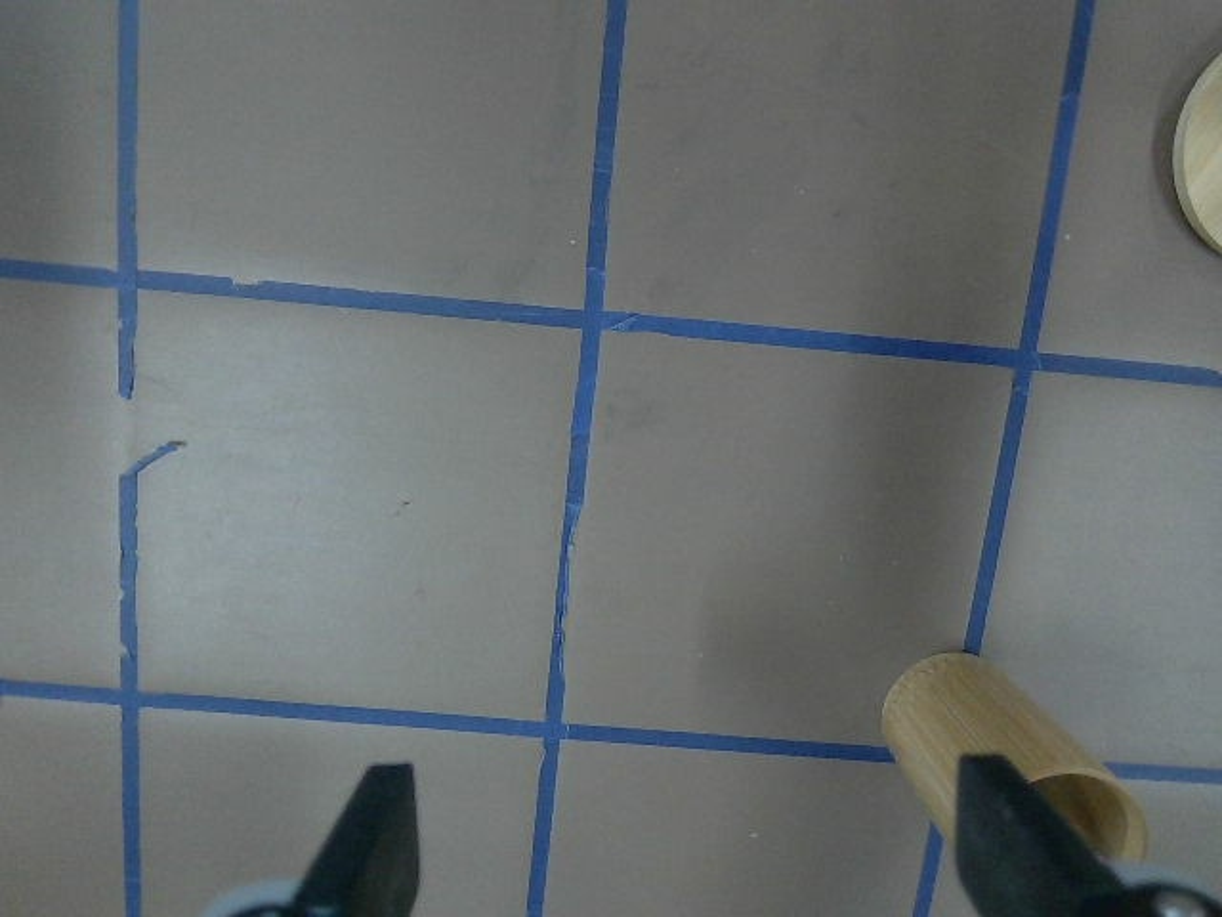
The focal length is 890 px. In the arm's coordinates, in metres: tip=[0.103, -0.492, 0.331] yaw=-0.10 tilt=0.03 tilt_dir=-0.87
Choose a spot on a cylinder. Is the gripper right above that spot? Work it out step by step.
Cylinder: at (951, 707)
Spot straight below the gripper: (625, 483)
Offset right in the image ≈ 0.167 m
Offset up in the image ≈ -0.117 m
Image right, in the arm's axes = (cos(yaw), sin(yaw)) = (cos(-0.10), sin(-0.10)) = (0.995, -0.100)
Image up, in the arm's axes = (-sin(yaw), cos(yaw)) = (0.100, 0.995)
Move = offset right × image right + offset up × image up = 0.167 × (0.995, -0.100) + (-0.117) × (0.100, 0.995) = (0.154, -0.133) m
Goal = tip + move = (0.103, -0.492) + (0.154, -0.133) = (0.257, -0.625) m
Distance to move = √(0.154² + (-0.133)²) = 0.203 m
Lined up (within 0.02 m)? 0.203 ≥ 0.02, so no
